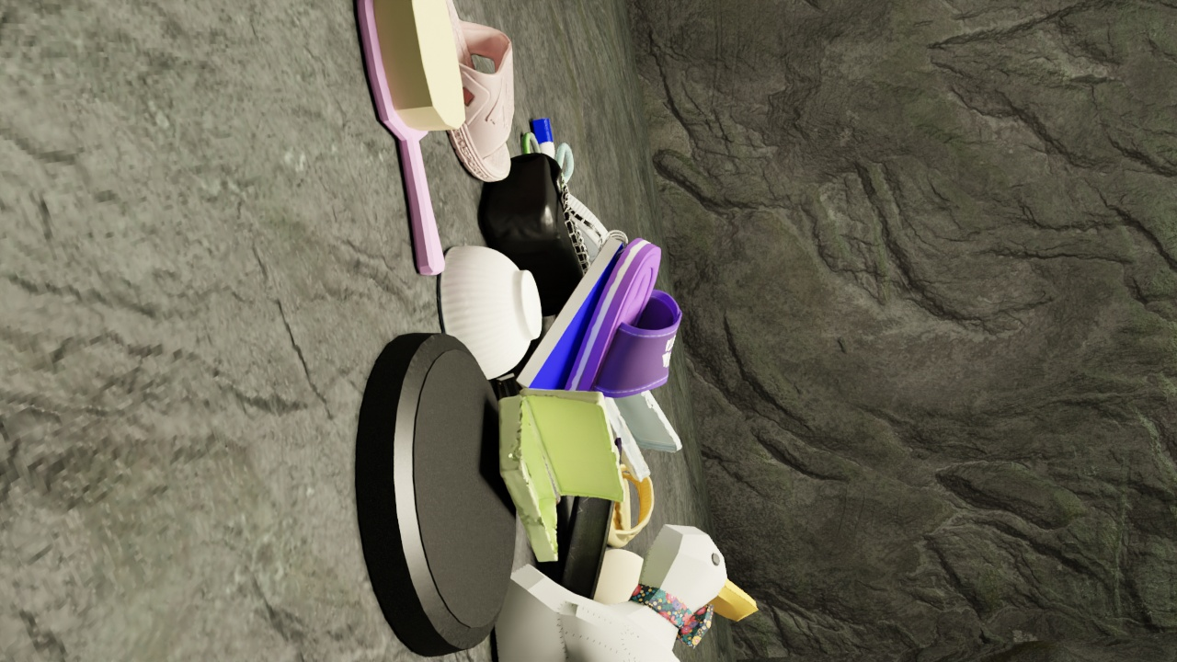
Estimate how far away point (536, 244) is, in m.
0.822
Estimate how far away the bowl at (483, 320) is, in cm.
72.0
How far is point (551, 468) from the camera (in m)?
0.657
